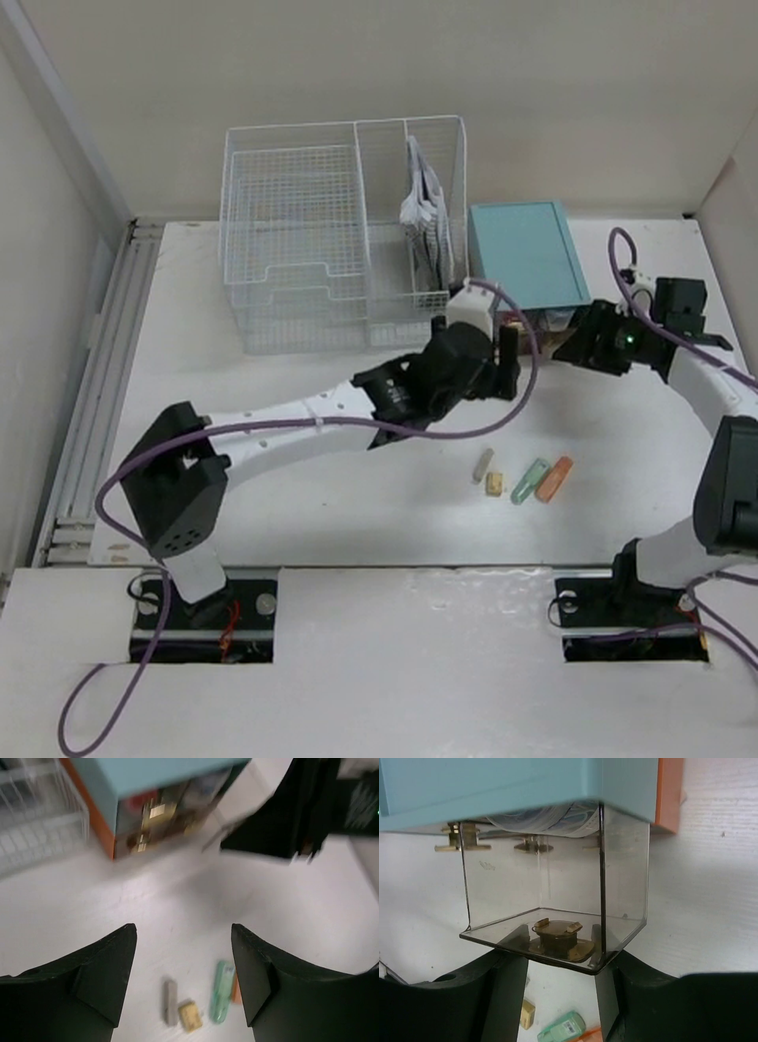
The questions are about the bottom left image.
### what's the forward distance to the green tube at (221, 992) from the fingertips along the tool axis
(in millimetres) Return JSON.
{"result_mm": 25}

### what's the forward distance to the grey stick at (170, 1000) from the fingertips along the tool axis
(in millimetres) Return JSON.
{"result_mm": 11}

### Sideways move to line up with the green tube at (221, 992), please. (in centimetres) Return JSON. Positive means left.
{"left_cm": -4.9}

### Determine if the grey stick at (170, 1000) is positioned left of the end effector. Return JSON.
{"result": true}

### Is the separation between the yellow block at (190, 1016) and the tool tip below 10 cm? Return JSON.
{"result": false}

